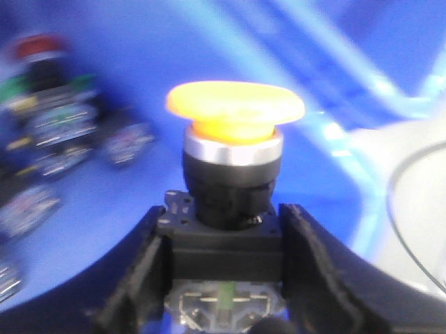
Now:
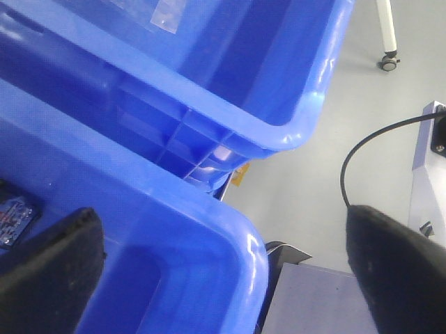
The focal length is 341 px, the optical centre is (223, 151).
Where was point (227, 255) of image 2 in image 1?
[350, 194]
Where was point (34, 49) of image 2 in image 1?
out of view
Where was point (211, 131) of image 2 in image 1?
[338, 91]
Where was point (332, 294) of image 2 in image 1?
hidden
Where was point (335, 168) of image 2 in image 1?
hidden
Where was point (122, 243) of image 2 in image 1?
hidden
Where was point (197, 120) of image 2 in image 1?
[330, 78]
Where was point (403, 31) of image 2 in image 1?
out of view
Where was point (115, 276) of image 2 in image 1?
hidden
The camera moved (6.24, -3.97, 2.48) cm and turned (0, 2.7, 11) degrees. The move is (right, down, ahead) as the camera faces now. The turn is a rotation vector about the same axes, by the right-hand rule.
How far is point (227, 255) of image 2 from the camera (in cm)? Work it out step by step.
In image 1: (350, 194)
Lens distortion: small
Without the rotation = (350, 194) rotated by (0, -2.7, -11) degrees = (338, 170)
Shift in x = 338 - 227 = 111 px
Pixels from centre = 338 - 223 = 115 px
Depth = (focal length * move right - pixels from centre * move ahead) / shift = (341 * 6.24 - 115 * 2.48) / 111 = (2127.84 - 285.2) / 111 = 1842.64 / 111 = 16.6 cm
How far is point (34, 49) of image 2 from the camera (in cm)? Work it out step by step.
In image 1: out of view, so can't triangulate
Estimated depth: about 17.7 cm
